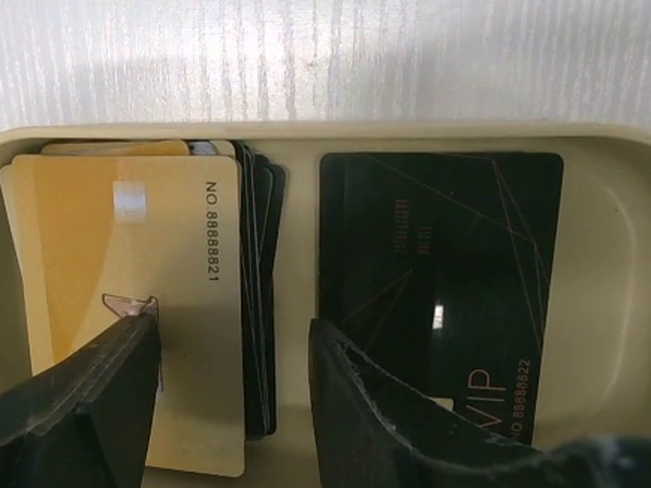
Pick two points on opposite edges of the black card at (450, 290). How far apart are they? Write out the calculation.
Physical size ≈ 6.0 cm
Opposite edges: (319, 278), (547, 299)
Size in pixels = √((547 − 319)² + (299 − 278)²) = 229 px
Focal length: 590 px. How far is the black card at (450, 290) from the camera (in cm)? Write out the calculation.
Depth = focal length × physical size ÷ size in pixels = 590 × 6.0 ÷ 229 = 15.5 cm
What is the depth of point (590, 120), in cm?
14.6
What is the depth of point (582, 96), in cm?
14.5
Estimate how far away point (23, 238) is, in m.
0.153
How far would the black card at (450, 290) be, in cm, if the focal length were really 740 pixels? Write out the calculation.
Depth = focal length × physical size ÷ size in pixels = 740 × 6.0 ÷ 229 = 19.4 cm
